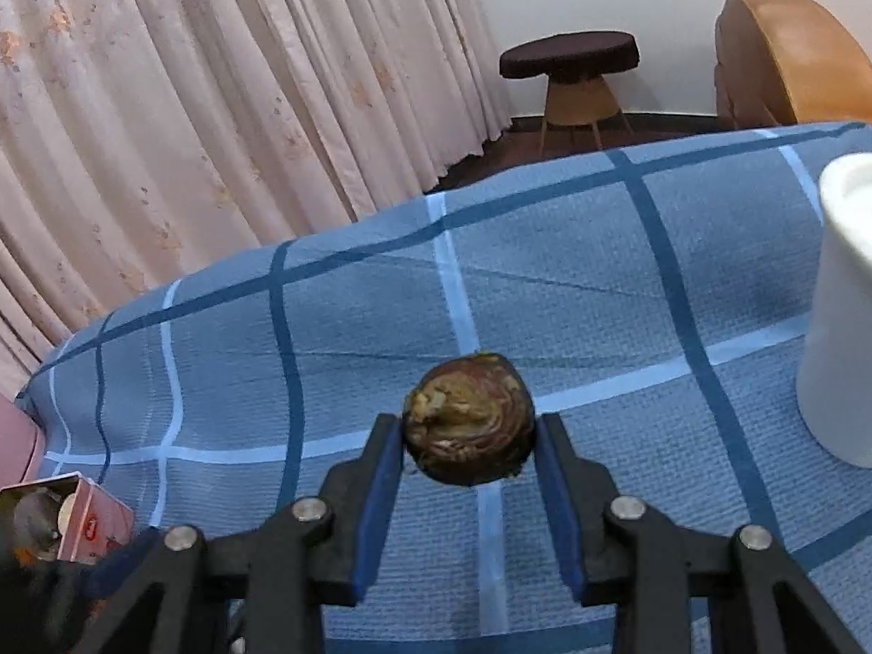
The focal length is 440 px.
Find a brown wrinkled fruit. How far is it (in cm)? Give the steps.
Location: (469, 418)
Edge pixels: (404, 434), (534, 407)
Size in the image = sqrt((534 - 404)**2 + (434 - 407)**2) = 133 px
Actual size ~ 3.5 cm
Depth = focal length * actual size / size in the image = 440 * 3.5 / 133 = 11.6 cm
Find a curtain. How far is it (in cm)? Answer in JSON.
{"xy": [157, 77], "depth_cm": 80.0}
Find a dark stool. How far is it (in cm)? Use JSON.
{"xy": [571, 63], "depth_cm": 152.8}
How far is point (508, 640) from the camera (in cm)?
12.1
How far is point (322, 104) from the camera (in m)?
1.254
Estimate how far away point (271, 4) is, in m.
0.997
